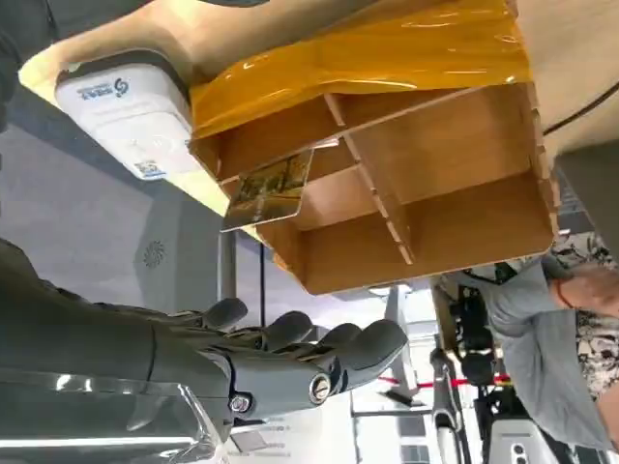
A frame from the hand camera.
Could you estimate how far the card at pixel (x=269, y=188) is from the camera?
a: 2.8 inches b: 5.3 inches c: 10.2 inches d: 19.6 inches
Answer: c: 10.2 inches
Where along the depth axis is the spot at pixel (x=389, y=30), counting from the camera?
a: 9.2 inches b: 4.5 inches
Answer: a: 9.2 inches
What's the camera's distance to the spot at pixel (x=445, y=435)?
a: 25.9 inches b: 43.3 inches c: 72.3 inches d: 15.5 inches
Answer: c: 72.3 inches
If I'm looking through this camera, how far away is the spot at pixel (x=167, y=217)?
a: 179.4 inches b: 78.7 inches c: 52.1 inches d: 118.8 inches
Answer: c: 52.1 inches
Is the spot at pixel (x=517, y=151) nearer the camera than the spot at pixel (x=241, y=19) is?
a: Yes b: No
Answer: b: No
